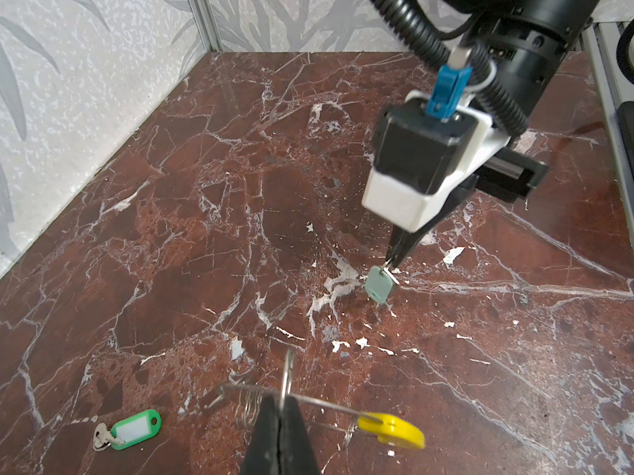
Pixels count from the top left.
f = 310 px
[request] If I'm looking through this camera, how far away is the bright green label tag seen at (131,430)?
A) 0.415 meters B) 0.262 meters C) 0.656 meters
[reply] B
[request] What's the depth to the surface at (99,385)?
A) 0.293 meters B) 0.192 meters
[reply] A
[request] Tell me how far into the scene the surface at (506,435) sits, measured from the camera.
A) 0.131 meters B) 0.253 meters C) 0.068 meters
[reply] B
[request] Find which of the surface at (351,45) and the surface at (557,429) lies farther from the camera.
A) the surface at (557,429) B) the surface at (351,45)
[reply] B
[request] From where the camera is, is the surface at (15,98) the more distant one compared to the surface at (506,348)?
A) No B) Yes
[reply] B
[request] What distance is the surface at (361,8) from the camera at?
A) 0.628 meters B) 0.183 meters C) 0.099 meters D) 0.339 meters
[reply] A
